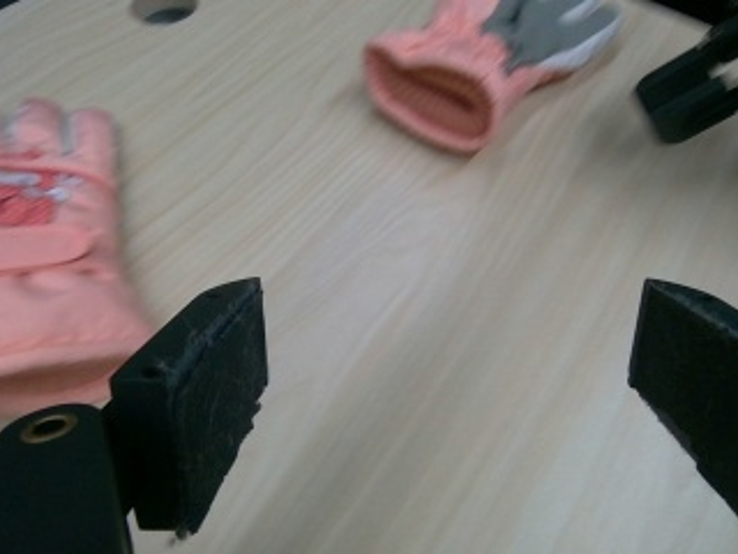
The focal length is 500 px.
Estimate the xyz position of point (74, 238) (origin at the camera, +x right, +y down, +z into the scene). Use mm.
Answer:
(-133, -17, 236)

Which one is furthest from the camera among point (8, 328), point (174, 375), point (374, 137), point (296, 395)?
point (374, 137)

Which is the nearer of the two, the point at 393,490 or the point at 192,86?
the point at 393,490

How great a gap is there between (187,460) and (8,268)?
0.196 metres

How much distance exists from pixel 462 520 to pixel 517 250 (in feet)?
0.474

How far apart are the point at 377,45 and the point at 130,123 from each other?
0.165m

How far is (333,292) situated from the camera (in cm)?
26.8

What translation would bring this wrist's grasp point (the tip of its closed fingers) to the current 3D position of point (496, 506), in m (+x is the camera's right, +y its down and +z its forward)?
(0.038, 0.093, 0.102)

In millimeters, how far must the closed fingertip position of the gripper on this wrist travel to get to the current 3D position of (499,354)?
148

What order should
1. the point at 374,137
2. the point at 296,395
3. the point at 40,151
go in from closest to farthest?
the point at 296,395 → the point at 40,151 → the point at 374,137

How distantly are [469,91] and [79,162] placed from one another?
217 mm

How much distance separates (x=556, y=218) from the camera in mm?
290

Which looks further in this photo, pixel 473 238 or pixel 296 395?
pixel 473 238

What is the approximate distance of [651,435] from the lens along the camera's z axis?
22.7 cm

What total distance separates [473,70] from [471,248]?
3.97 inches

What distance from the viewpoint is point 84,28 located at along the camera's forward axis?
14.75 inches

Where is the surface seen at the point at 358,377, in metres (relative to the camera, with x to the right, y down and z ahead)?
(-0.005, 0.049, 0.245)

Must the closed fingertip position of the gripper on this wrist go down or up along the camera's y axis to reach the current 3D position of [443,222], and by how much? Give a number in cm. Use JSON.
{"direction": "up", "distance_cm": 3.9}

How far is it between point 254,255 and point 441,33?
17.5 cm

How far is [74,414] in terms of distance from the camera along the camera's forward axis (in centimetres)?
6.7

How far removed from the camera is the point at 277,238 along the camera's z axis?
284 millimetres

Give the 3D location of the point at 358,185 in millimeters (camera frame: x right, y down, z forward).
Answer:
(-6, -55, 304)

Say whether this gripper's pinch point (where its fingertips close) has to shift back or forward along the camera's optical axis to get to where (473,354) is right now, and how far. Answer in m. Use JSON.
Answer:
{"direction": "forward", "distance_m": 0.137}

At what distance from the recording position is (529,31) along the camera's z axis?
314 millimetres

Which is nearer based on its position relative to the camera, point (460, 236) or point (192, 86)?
point (460, 236)

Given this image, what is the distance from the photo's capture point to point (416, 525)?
0.212m

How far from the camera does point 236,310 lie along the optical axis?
8.5 cm
